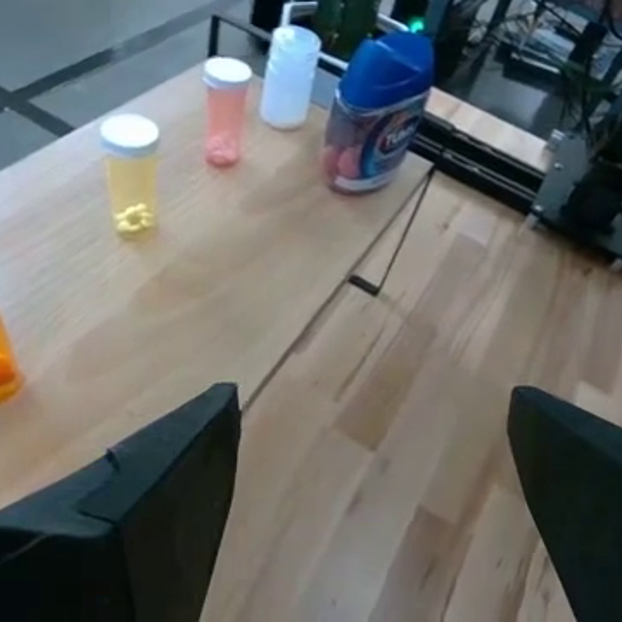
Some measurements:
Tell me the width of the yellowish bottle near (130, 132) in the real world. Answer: Something like 23mm.
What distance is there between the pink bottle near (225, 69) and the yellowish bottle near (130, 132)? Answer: 85mm
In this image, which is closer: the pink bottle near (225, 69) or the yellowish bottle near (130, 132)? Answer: The yellowish bottle is in front.
